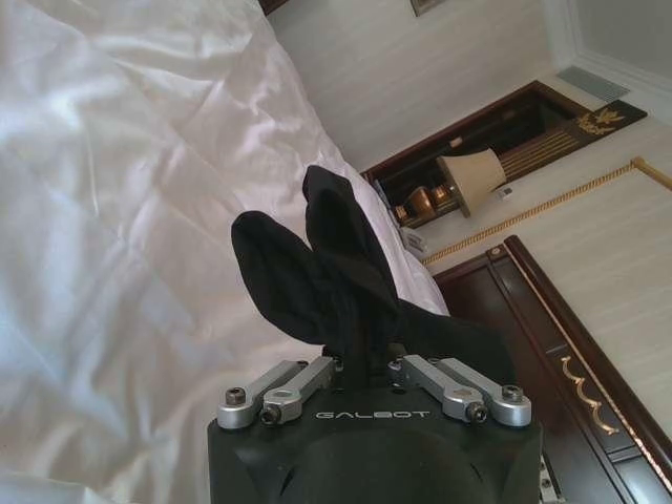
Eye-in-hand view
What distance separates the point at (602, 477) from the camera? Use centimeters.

~148.6 centimeters

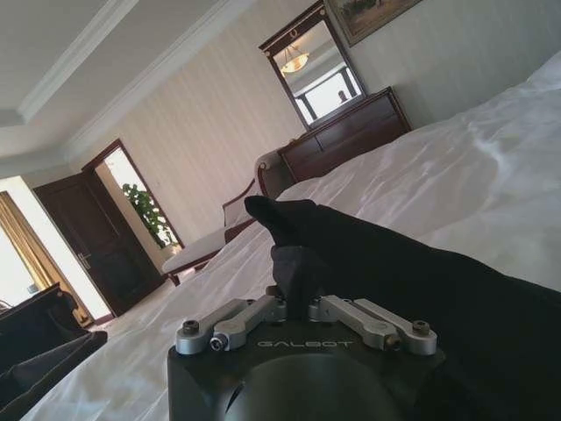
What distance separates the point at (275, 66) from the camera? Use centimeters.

~337.2 centimeters

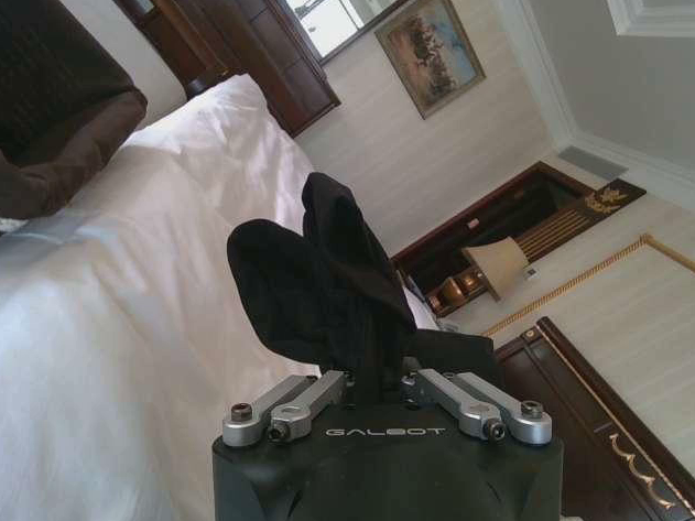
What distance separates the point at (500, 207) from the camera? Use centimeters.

~393.0 centimeters

